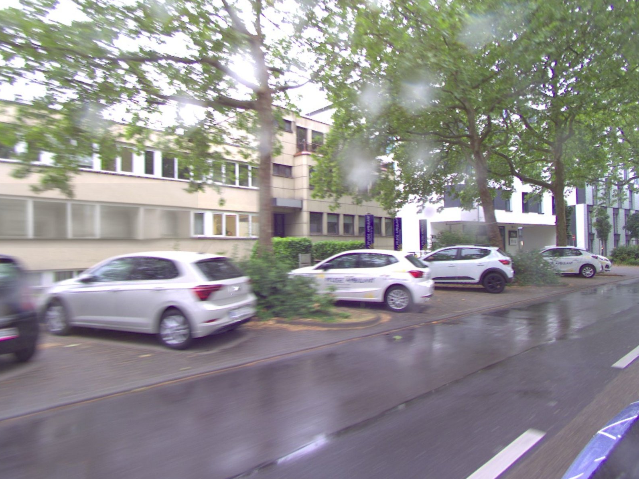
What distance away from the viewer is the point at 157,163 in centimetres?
1899

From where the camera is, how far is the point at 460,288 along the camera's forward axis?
14478mm

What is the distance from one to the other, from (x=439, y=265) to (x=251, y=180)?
12789 mm

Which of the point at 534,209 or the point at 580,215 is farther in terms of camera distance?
the point at 580,215

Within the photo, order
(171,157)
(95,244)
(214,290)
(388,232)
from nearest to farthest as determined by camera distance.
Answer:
(214,290)
(171,157)
(95,244)
(388,232)

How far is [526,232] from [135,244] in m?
48.0

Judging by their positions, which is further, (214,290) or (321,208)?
(321,208)

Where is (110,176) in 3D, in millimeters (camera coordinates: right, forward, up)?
(-9424, 17290, 2729)

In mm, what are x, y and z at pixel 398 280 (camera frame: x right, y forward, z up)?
(1851, 9602, -936)

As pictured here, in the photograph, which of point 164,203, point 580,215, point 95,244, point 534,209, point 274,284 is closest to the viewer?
point 274,284

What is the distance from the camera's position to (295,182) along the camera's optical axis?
2534 centimetres

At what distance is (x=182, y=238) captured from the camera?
19.8m

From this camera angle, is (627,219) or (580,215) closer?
(580,215)

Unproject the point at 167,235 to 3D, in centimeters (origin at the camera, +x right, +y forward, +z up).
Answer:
(-757, 1926, 19)

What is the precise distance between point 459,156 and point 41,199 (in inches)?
900

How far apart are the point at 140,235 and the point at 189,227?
9.01 feet

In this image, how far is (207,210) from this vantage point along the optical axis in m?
20.9

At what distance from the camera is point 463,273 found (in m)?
13.8

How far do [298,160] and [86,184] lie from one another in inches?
494

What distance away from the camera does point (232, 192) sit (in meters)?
21.9

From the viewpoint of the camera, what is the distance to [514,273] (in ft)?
52.9

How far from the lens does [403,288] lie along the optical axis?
953 centimetres

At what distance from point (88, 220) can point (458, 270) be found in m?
16.0
